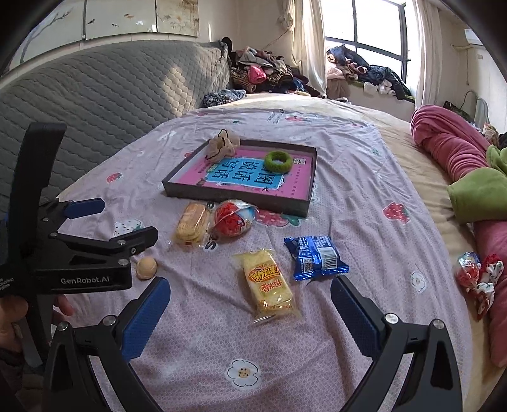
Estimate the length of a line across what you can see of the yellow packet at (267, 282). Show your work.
Actual span ≈ 3.8 cm
Edge pixels: (249, 288), (283, 277)
Span in pixels = √((283 - 249)² + (288 - 277)²) = 36 px
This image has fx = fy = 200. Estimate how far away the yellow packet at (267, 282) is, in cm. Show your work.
Depth = focal length × actual span / span in pixels = 200 × 3.8 / 36 = 21.1 cm
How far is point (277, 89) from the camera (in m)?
1.552
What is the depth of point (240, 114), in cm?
78.9
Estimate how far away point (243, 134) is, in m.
0.588
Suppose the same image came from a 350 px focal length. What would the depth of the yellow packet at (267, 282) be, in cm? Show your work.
Depth = focal length × actual span / span in pixels = 350 × 3.8 / 36 = 36.9 cm
